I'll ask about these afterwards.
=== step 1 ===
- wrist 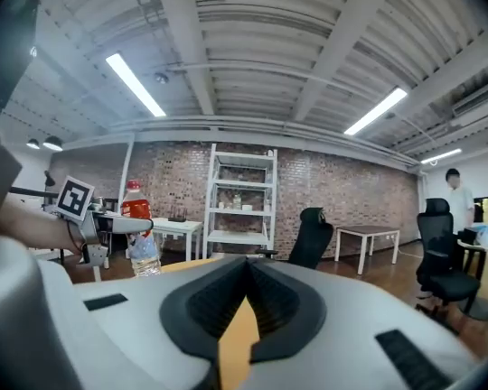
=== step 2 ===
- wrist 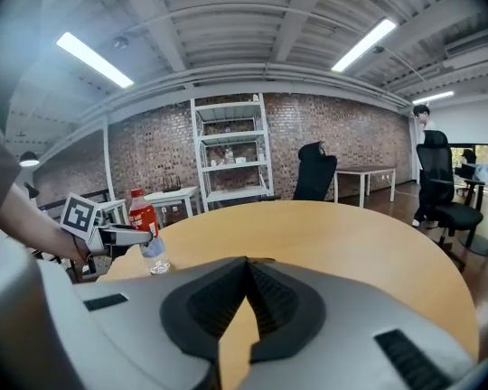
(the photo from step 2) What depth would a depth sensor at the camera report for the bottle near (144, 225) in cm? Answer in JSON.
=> {"estimate_cm": 28}
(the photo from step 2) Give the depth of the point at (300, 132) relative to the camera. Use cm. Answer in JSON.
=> {"estimate_cm": 238}
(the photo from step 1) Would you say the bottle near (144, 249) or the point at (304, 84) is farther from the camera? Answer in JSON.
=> {"estimate": "point at (304, 84)"}
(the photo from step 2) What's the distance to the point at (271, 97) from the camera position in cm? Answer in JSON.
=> {"estimate_cm": 223}
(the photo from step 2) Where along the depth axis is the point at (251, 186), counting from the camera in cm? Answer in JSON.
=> {"estimate_cm": 244}
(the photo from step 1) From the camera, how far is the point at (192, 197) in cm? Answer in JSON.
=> {"estimate_cm": 257}
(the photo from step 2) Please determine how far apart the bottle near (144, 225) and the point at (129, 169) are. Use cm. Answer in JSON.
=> {"estimate_cm": 297}
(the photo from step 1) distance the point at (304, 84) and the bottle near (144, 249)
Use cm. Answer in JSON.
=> {"estimate_cm": 252}
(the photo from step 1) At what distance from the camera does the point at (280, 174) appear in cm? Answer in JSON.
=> {"estimate_cm": 262}
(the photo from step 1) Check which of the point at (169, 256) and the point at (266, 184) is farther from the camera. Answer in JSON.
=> {"estimate": "point at (169, 256)"}
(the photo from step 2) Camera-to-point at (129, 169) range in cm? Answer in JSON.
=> {"estimate_cm": 230}
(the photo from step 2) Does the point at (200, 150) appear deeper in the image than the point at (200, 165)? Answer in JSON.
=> {"estimate": true}
